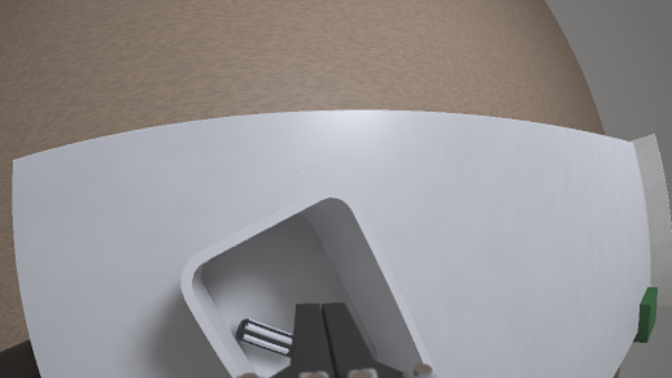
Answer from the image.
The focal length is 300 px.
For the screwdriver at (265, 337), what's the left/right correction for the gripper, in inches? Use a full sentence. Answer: With respect to the gripper tips, the lateral displacement of the screwdriver at (265, 337) is 1.3 inches to the left.
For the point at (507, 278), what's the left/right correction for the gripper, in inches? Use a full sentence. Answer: With respect to the gripper tips, the lateral displacement of the point at (507, 278) is 11.4 inches to the right.
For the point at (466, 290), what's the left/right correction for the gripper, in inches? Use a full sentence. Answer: With respect to the gripper tips, the lateral displacement of the point at (466, 290) is 7.9 inches to the right.
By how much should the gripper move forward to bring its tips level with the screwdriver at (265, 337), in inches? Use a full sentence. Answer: Counting only the direction the gripper points, the screwdriver at (265, 337) is ahead of the jaw tips by 4.5 inches.
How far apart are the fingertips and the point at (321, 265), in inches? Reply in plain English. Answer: Straight-line range from the fingertips to the point at (321, 265): 6.6 inches.
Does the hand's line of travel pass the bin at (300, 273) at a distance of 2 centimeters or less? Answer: no
